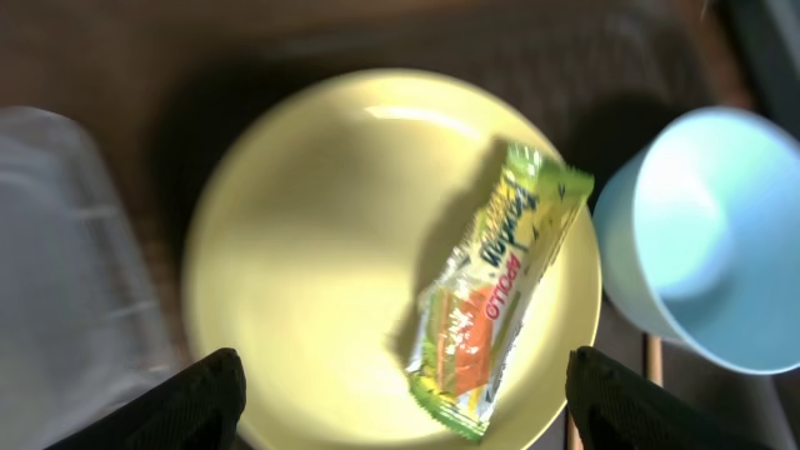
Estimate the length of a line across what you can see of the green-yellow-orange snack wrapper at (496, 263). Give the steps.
Physical size ~ 13.6 cm
Edge pixels: (430, 413), (545, 154)
Size in the image = sqrt((545 - 430)**2 + (413 - 154)**2) = 283 px
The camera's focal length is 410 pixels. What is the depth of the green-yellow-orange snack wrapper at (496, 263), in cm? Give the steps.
Depth = focal length * physical size / size in the image = 410 * 13.6 / 283 = 19.7 cm
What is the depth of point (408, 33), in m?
0.214
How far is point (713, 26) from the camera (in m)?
0.259
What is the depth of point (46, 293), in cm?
16.4
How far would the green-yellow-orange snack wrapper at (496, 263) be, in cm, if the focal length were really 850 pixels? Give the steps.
Depth = focal length * physical size / size in the image = 850 * 13.6 / 283 = 40.8 cm
